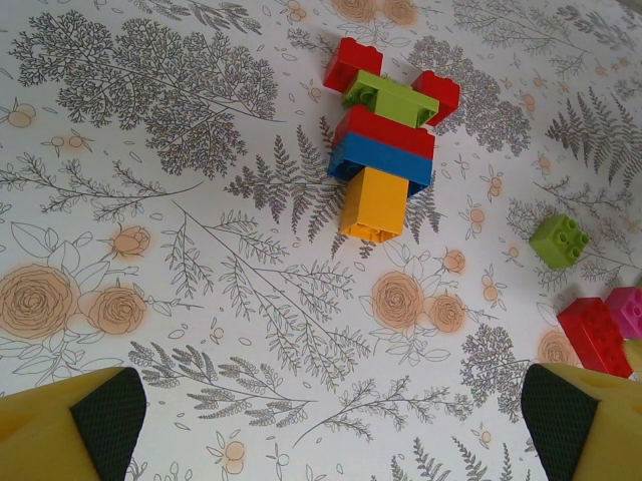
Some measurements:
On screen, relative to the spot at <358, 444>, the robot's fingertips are higher.
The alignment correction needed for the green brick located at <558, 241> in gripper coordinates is 7.0 inches to the right and 2.3 inches down.
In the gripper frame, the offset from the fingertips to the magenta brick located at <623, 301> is 9.6 inches to the right, 4.4 inches down and 7.7 inches forward.
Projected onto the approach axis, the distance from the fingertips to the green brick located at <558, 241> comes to 7.9 inches.
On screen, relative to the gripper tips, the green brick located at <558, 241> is higher.
